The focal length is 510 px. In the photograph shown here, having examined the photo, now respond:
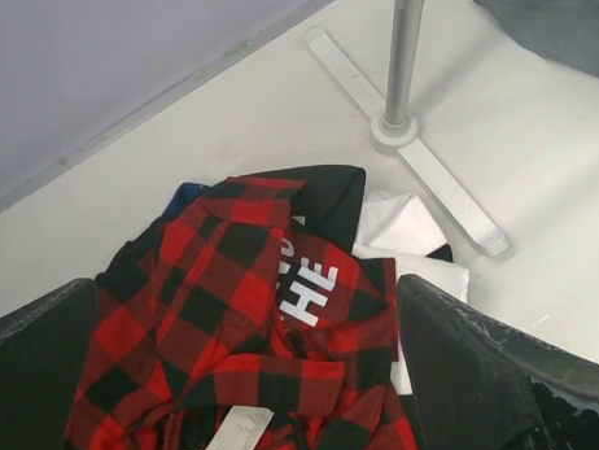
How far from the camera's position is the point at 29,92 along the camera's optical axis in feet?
1.982

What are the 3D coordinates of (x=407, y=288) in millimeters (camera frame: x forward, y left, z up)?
(137, -29, -17)

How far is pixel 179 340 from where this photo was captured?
45.9 centimetres

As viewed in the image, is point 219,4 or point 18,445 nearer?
point 18,445

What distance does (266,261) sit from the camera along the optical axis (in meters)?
0.446

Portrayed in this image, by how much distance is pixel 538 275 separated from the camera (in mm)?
551

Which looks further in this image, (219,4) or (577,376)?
(219,4)

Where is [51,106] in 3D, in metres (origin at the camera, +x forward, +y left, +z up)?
(0.641, 0.329, 0.156)

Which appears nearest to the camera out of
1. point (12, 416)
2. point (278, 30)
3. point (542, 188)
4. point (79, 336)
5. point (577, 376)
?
point (577, 376)

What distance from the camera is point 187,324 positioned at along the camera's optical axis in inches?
18.13

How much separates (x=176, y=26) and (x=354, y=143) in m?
0.281

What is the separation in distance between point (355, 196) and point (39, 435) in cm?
42.6

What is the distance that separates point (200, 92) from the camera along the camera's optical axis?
70.1 cm

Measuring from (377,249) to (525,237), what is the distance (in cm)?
17.9

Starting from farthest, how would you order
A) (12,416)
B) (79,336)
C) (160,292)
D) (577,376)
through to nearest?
(160,292)
(79,336)
(12,416)
(577,376)

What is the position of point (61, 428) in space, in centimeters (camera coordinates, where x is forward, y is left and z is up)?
(12.0, 5.7, -4.9)

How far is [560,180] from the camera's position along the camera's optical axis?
57.7 cm

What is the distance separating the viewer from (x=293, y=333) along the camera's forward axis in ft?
1.541

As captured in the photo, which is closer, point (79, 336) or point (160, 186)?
point (79, 336)

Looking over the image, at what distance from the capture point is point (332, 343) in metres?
0.471

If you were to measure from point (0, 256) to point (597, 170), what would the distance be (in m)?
0.760

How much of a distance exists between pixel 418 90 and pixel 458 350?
587mm

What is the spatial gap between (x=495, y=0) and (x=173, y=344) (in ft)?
1.912
